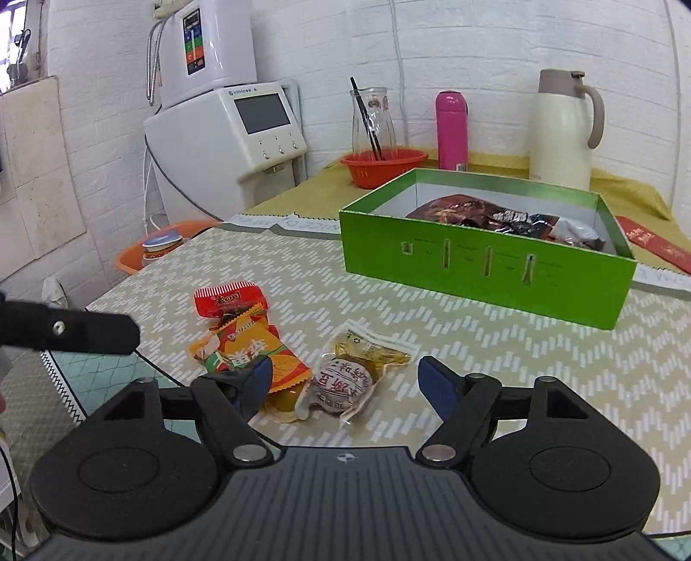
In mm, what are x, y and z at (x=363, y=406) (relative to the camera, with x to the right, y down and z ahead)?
(11, 80, 193)

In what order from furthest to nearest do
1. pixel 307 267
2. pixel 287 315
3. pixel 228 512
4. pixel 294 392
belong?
pixel 307 267, pixel 287 315, pixel 294 392, pixel 228 512

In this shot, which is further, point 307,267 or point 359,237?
point 307,267

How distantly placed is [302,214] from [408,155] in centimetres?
29.6

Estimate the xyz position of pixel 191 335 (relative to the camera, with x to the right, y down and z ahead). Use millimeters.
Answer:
(-145, 51, 274)

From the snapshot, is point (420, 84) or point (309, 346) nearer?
point (309, 346)

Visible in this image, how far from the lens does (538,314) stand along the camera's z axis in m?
0.242

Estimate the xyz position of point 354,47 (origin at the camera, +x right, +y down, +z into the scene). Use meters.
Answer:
(0.017, -0.558, 0.624)

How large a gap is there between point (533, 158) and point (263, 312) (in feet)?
1.813

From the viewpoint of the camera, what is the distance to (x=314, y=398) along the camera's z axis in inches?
7.18

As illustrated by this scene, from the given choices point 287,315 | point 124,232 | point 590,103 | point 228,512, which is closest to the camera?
point 228,512

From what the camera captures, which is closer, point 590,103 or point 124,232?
point 590,103

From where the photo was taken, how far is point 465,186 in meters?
0.419

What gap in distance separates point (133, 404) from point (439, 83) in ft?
2.442

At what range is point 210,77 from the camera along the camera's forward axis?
0.601 meters

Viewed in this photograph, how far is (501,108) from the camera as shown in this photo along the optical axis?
0.553 meters

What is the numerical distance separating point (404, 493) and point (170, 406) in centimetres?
7.0

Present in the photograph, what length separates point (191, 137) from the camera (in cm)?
68.9

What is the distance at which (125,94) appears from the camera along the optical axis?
2.368 feet

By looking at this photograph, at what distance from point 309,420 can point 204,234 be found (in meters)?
0.427

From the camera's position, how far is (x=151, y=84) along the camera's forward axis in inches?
22.25

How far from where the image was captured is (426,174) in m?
0.443

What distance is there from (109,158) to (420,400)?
1067mm
